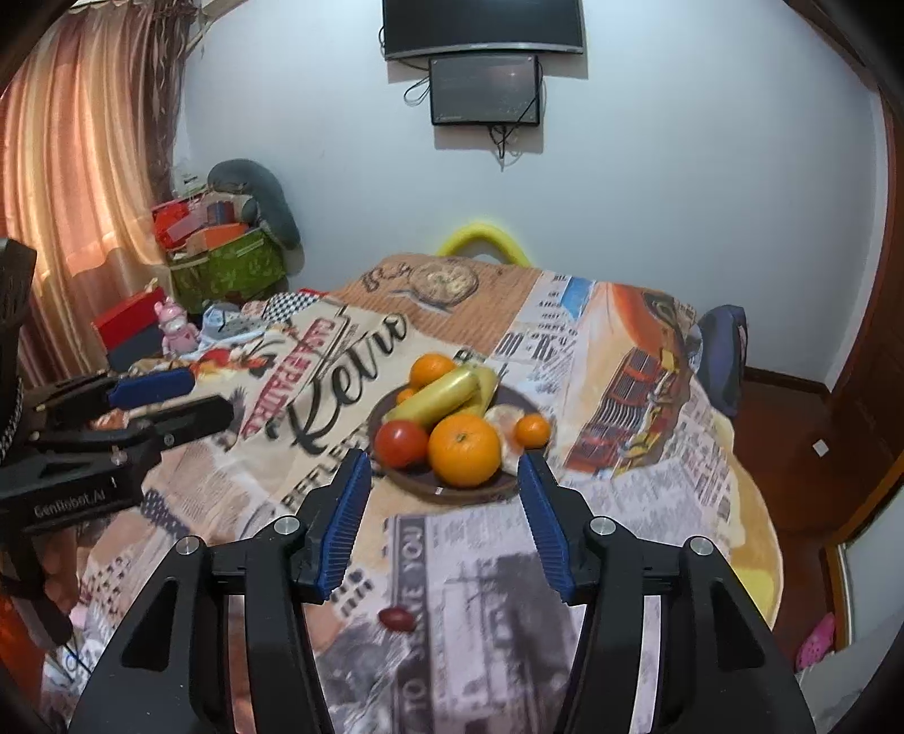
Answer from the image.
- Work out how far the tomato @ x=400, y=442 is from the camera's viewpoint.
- approx. 30.7 cm
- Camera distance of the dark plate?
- approx. 30.9 cm
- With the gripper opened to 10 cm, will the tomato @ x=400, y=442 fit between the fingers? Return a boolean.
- true
